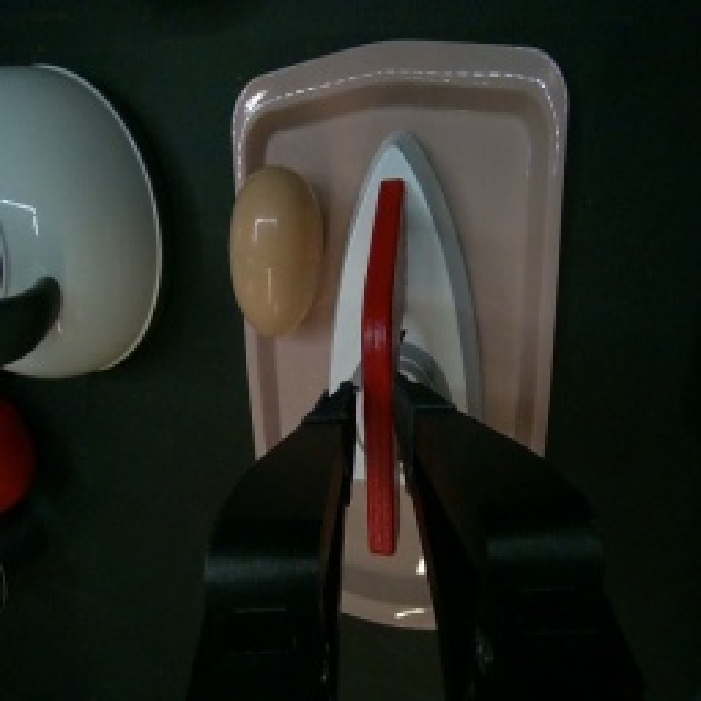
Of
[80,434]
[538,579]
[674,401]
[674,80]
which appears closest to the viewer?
[538,579]

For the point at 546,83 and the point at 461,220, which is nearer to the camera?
the point at 546,83

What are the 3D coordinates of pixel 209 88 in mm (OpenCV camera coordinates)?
(-65, -88, 194)

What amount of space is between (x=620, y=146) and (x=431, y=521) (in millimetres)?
126

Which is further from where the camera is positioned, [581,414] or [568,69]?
[581,414]

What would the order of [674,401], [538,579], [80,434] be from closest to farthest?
[538,579] < [674,401] < [80,434]

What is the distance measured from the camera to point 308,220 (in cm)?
17.2

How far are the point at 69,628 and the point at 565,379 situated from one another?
345 mm

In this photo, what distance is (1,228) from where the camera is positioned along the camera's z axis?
164 mm

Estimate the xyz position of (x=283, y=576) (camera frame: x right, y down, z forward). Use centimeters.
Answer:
(-1.1, 2.8, 7.0)

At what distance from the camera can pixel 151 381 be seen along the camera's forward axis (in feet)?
0.779

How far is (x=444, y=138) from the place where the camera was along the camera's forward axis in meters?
0.170

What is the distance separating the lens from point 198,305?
0.720 ft

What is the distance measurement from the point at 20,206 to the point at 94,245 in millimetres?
27

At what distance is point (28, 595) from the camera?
30.8 cm

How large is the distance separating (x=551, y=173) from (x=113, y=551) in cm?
29.5

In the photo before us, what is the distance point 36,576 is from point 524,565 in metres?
0.354

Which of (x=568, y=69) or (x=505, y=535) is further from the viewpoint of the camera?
(x=568, y=69)

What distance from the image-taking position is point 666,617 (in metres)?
0.187

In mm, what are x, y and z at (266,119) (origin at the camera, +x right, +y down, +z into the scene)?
(-37, -74, 185)

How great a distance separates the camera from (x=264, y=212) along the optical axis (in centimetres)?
16.6

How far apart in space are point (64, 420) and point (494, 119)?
0.271 meters

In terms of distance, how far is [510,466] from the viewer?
8.7 cm
